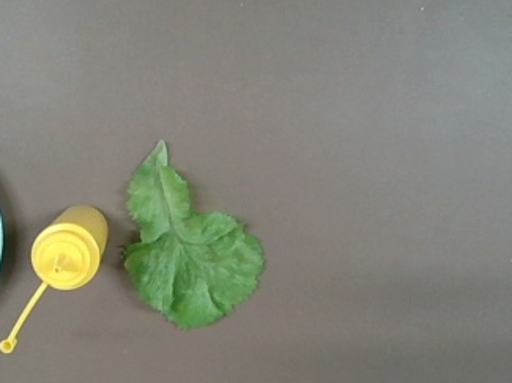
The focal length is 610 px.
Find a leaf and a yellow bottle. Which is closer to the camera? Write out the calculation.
Leaf: at (196, 264), depth ≈ 55.6 cm
Yellow bottle: at (65, 256), depth ≈ 41.2 cm
Depths: 41.2 < 55.6
Closer to the camera: yellow bottle
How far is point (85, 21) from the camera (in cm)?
53.7
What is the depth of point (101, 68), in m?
0.54
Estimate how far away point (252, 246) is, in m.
0.56
